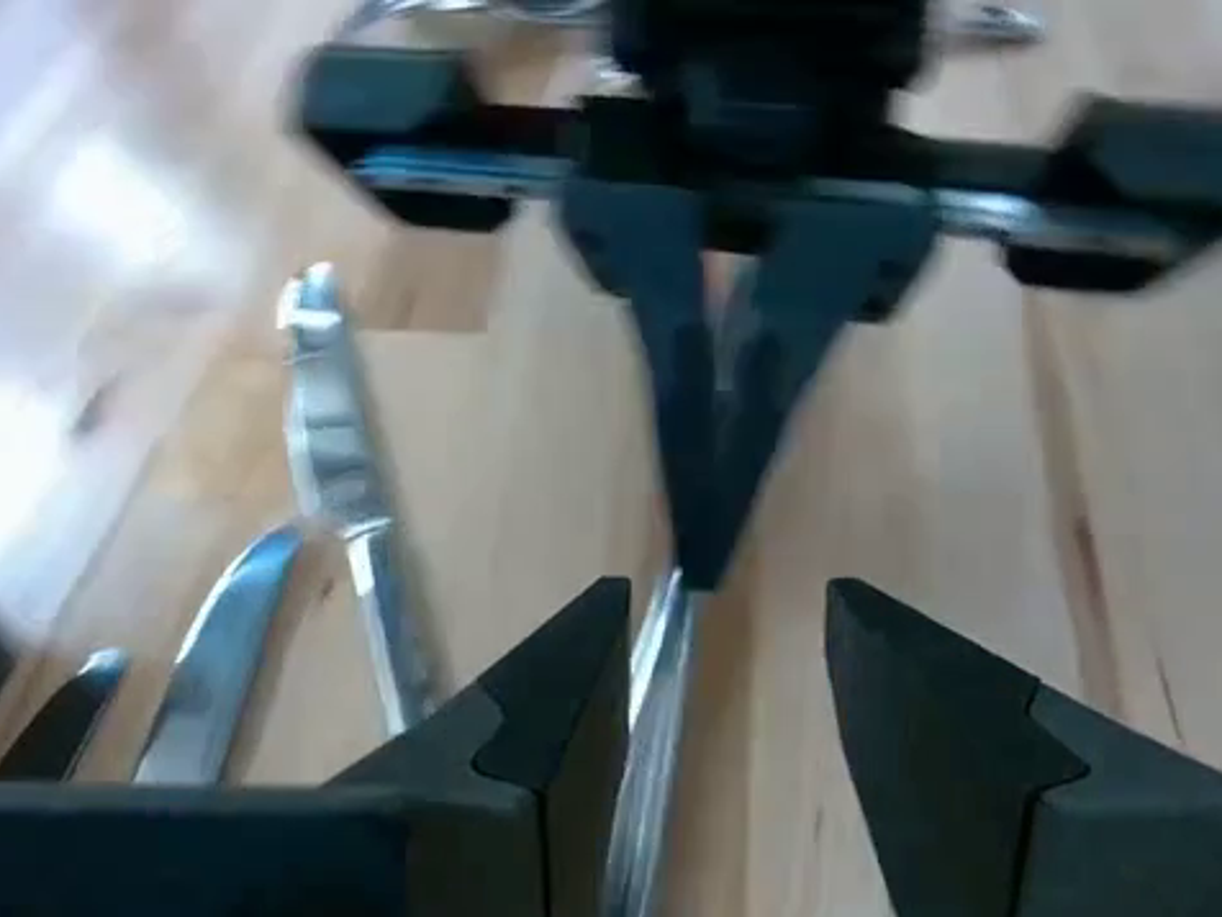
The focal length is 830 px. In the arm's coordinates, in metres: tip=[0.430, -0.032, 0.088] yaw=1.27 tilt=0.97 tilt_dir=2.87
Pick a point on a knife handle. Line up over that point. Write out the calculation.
Knife handle: pixel (391, 633)
Spot straight below the gripper: (723, 797)
Gap right in the image ≈ -0.081 m
Gap up in the image ≈ 0.040 m
Image right, in the arm's axes = (cos(yaw), sin(yaw)) = (cos(1.27), sin(1.27)) = (0.296, 0.955)
Image up, in the arm's axes = (-sin(yaw), cos(yaw)) = (-0.955, 0.296)
Move = gap right × image right + gap up × image up = -0.081 × (0.296, 0.955) + 0.040 × (-0.955, 0.296) = (-0.062, -0.066) m
Target = tip + move = (0.430, -0.032) + (-0.062, -0.066) = (0.368, -0.098) m
Distance to move = √((-0.062)² + (-0.066)²) = 0.091 m
Lined up already (within 0.02 m)? 0.091 ≥ 0.02, so no
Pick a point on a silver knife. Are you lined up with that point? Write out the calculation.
Silver knife: pixel (216, 666)
Spot straight below the gripper: (723, 797)
Gap right in the image ≈ -0.123 m
Gap up in the image ≈ 0.031 m
Image right, in the arm's axes = (cos(yaw), sin(yaw)) = (cos(1.27), sin(1.27)) = (0.296, 0.955)
Image up, in the arm's axes = (-sin(yaw), cos(yaw)) = (-0.955, 0.296)
Move = gap right × image right + gap up × image up = -0.123 × (0.296, 0.955) + 0.031 × (-0.955, 0.296) = (-0.066, -0.108) m
Target = tip + move = (0.430, -0.032) + (-0.066, -0.108) = (0.364, -0.140) m
Distance to move = √((-0.066)² + (-0.108)²) = 0.127 m
Lined up (within 0.02 m)? 0.127 ≥ 0.02, so no
